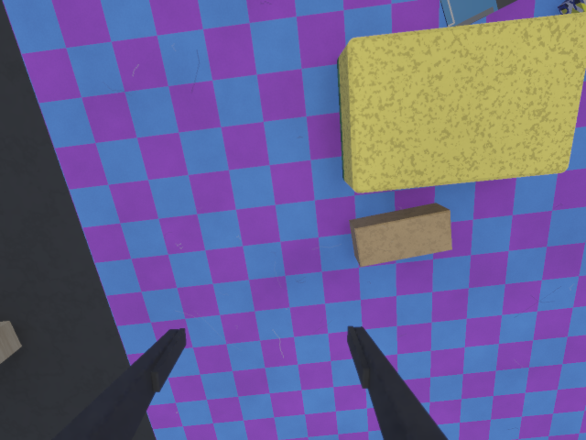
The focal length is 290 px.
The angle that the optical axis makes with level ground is 73 degrees.
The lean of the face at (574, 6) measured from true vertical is 0 degrees.
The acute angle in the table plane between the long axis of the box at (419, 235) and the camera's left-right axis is 12 degrees.
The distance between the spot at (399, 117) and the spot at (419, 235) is 7 cm.
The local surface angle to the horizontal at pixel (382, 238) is 0 degrees.
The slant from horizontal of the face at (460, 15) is 0 degrees.
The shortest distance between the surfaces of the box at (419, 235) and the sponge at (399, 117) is 2 cm.
